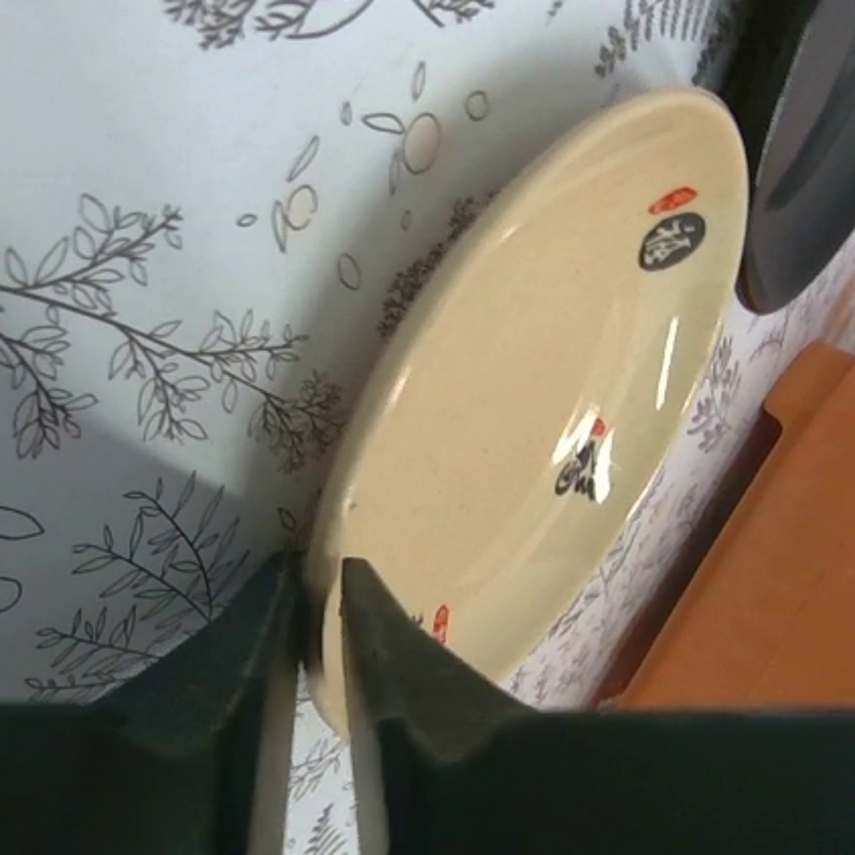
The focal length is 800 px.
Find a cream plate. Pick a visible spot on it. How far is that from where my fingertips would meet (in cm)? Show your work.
Where the fingertips would meet: pixel (317, 573), depth ≈ 14.9 cm
Cream plate: pixel (517, 418), depth ≈ 18.3 cm
Forward = object depth - fingertip depth = 18.3 - 14.9 = 3.4 cm
Right of the fingertips ≈ 4.6 cm
Down from the fingertips ≈ -3.2 cm
Total distance = √(forward² + right² + down²) = √(3.4² + 4.6² + (-3.2)²) = 6.6 cm
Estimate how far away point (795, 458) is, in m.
0.37
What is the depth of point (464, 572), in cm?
20.2
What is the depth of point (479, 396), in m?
0.17
